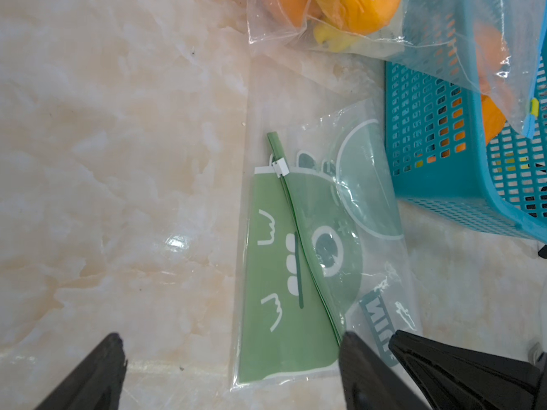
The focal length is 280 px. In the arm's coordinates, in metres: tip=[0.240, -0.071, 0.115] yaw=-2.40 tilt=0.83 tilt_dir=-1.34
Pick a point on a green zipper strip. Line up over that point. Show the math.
Green zipper strip: pixel (274, 138)
Going straight down, the gripper lands at: (159, 307)
Gap right in the picture ≈ 0.097 m
Gap up in the picture ≈ 0.130 m
Picture right, in the arm's axes = (cos(yaw), sin(yaw)) = (cos(-2.40), sin(-2.40)) = (-0.737, -0.675)
Picture up, in the arm's axes = (-sin(yaw), cos(yaw)) = (0.675, -0.737)
Move = gap right × picture right + gap up × picture up = 0.097 × (-0.737, -0.675) + 0.130 × (0.675, -0.737) = (0.016, -0.161) m
Target = tip + move = (0.240, -0.071) + (0.016, -0.161) = (0.256, -0.232) m
Distance to move = √(0.016² + (-0.161)²) = 0.162 m
Lined up before moving (within 0.02 m)? 0.162 ≥ 0.02, so no
